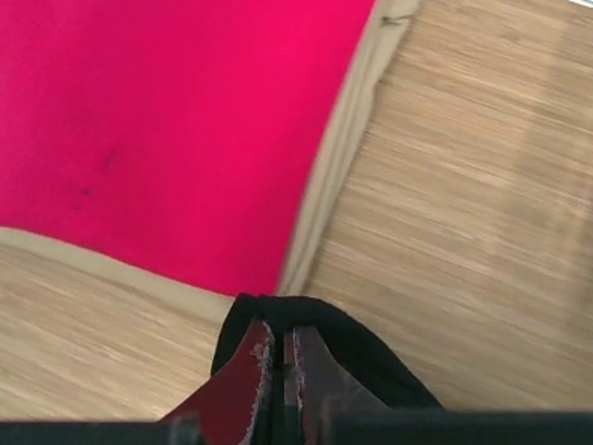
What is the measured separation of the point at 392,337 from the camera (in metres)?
0.281

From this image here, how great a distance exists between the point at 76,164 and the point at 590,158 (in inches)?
9.83

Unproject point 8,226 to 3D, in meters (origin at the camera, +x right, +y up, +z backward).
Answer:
(-0.136, -0.002, -0.277)

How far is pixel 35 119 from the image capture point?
0.283 metres

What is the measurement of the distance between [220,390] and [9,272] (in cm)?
25.0

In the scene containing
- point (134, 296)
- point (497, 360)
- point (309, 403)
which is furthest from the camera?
point (134, 296)

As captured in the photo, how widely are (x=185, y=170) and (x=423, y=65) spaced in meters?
0.137

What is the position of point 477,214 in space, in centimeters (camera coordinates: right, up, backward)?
(9.0, 0.4, -29.3)

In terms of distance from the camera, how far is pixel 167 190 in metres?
0.271

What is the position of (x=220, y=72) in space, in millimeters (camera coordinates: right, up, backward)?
(-36, 70, -284)

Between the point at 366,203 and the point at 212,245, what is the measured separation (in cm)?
8.1

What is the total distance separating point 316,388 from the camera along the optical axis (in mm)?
95

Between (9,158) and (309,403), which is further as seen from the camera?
(9,158)

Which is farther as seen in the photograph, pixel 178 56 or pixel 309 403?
pixel 178 56

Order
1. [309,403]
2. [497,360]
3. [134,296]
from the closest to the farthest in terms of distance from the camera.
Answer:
[309,403], [497,360], [134,296]

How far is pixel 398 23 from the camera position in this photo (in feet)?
1.020

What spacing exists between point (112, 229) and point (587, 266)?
0.224 metres

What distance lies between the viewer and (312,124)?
28.2cm

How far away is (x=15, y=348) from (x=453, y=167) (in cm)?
23.9

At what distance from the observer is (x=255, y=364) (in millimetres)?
108

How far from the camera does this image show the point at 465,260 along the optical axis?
288mm

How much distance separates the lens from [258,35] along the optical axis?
0.944 ft
